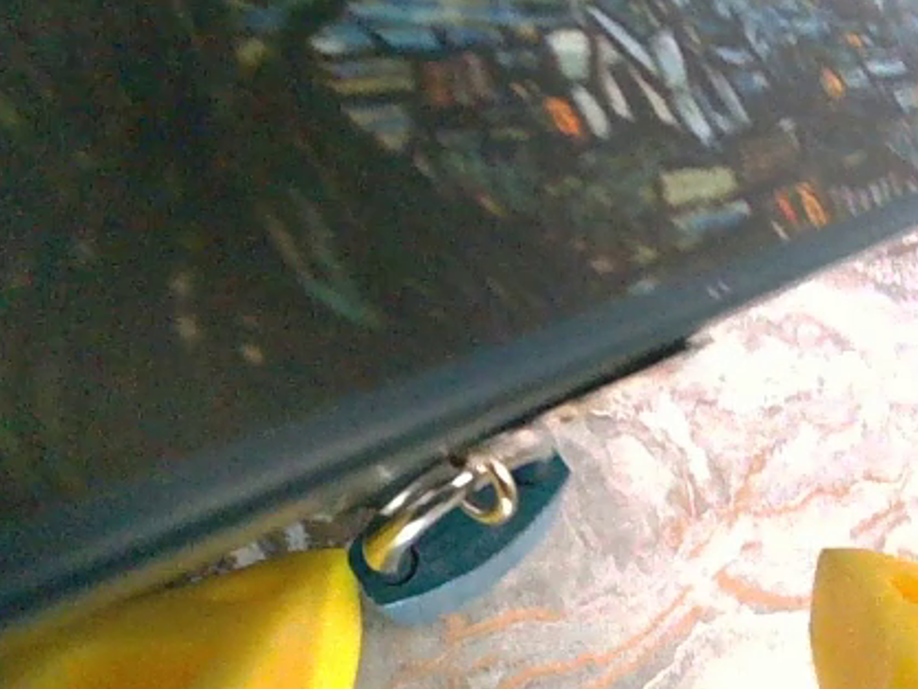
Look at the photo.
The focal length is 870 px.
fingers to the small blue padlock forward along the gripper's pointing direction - 0.01 m.
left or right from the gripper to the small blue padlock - Left.
